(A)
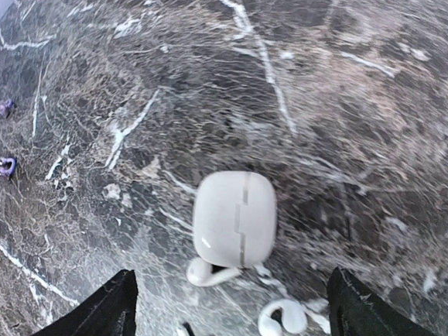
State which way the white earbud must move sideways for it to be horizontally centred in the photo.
left
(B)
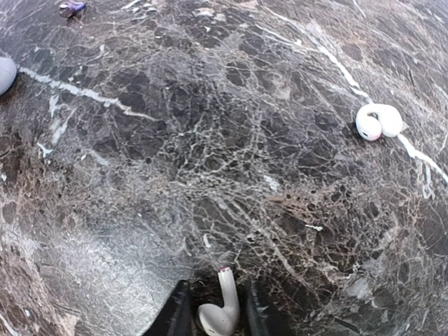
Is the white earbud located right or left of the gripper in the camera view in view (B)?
right
